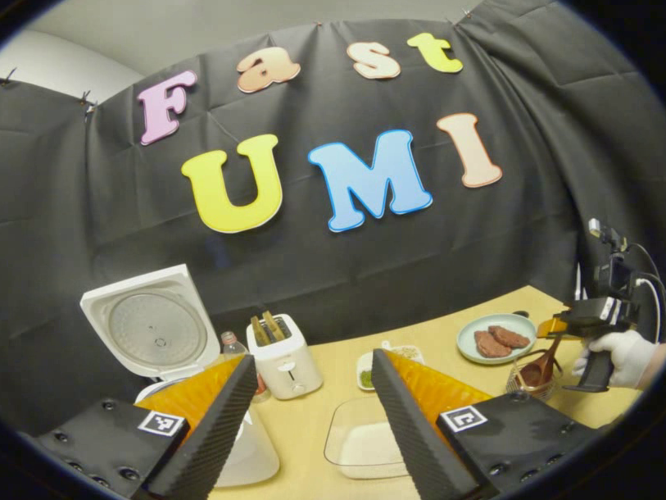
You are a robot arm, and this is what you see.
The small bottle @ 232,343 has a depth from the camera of 0.555 metres.
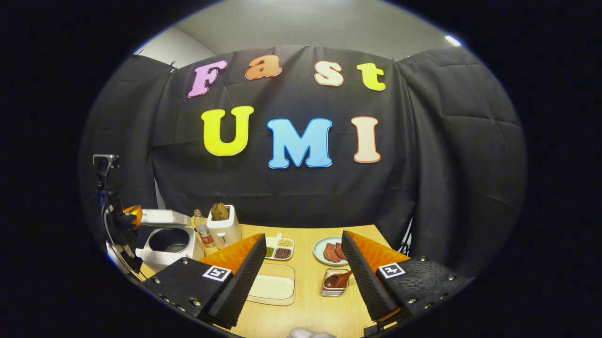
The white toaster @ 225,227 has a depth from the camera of 0.517 metres.
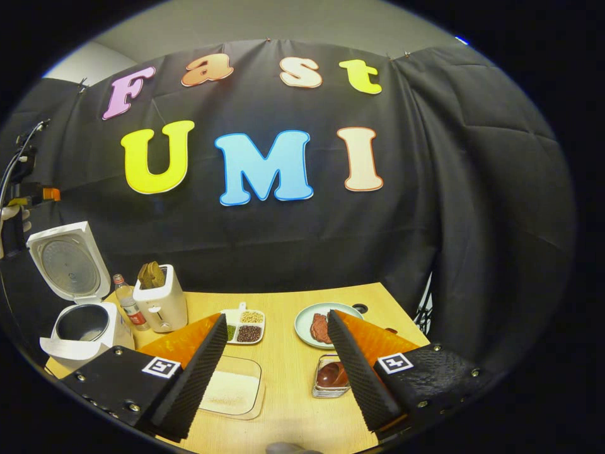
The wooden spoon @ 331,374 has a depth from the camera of 0.300 metres.
